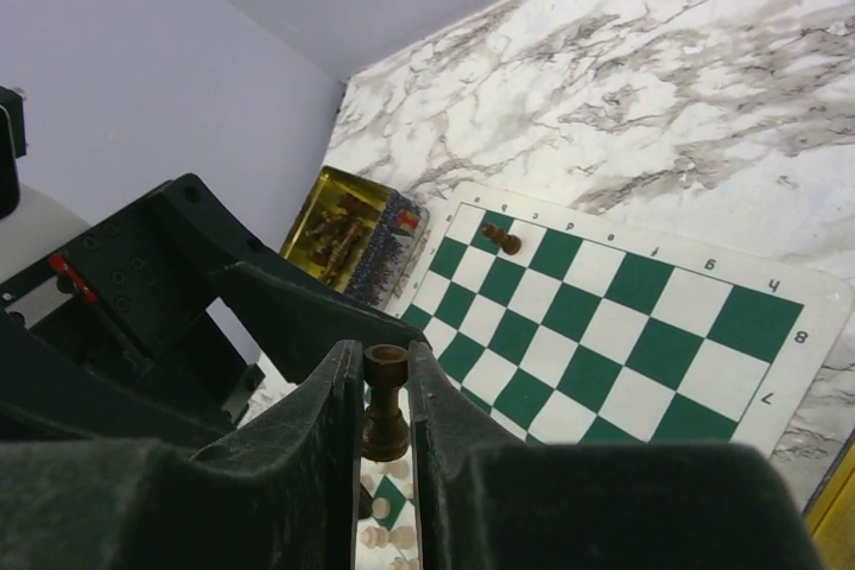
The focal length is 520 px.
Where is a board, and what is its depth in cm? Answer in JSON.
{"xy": [629, 333], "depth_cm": 34.6}
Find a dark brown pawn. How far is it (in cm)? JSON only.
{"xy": [507, 242], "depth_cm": 43.5}
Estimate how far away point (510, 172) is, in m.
0.477
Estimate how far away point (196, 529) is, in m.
0.040
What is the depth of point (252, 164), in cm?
74.8
